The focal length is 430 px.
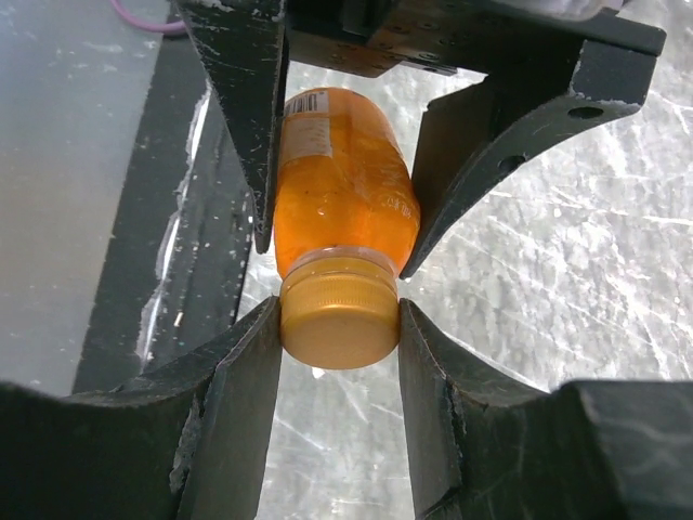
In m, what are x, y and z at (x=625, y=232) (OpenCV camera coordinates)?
(0.234, -0.022, 0.364)

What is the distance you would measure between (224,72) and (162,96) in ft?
1.073

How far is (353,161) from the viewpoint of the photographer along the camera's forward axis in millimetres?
158

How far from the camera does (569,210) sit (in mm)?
367

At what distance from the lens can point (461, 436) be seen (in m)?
0.055

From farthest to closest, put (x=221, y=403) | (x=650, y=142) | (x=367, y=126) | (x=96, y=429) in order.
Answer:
(x=650, y=142), (x=367, y=126), (x=221, y=403), (x=96, y=429)

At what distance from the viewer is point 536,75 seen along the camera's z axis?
104 millimetres

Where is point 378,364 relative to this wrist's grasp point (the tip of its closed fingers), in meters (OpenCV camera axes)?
(0.025, 0.067, 0.193)

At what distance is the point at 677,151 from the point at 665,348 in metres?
0.176

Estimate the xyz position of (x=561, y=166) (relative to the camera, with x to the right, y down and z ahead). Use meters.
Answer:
(0.183, -0.081, 0.374)

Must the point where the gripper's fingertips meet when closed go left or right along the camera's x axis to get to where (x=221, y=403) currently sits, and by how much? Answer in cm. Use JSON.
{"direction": "left", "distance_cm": 2.0}

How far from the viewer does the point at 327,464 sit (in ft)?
1.078

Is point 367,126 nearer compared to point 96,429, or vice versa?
point 96,429

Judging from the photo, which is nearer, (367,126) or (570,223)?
(367,126)

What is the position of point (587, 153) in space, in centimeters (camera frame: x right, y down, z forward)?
(20.8, -9.3, 37.7)

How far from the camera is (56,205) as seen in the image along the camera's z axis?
0.362 m

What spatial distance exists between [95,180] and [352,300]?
336 mm

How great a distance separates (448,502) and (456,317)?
0.284 meters

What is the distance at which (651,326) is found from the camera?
0.349m

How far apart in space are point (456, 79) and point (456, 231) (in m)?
0.144

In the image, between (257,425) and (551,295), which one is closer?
(257,425)

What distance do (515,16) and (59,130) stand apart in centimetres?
41.7

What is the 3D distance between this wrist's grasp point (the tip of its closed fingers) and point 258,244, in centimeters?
5.2

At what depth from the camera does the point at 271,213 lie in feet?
0.529

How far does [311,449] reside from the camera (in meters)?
0.331

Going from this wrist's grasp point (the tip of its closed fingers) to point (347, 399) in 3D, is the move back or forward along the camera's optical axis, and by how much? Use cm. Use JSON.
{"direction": "forward", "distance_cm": 18.8}

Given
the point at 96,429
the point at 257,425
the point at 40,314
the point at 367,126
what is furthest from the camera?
the point at 40,314
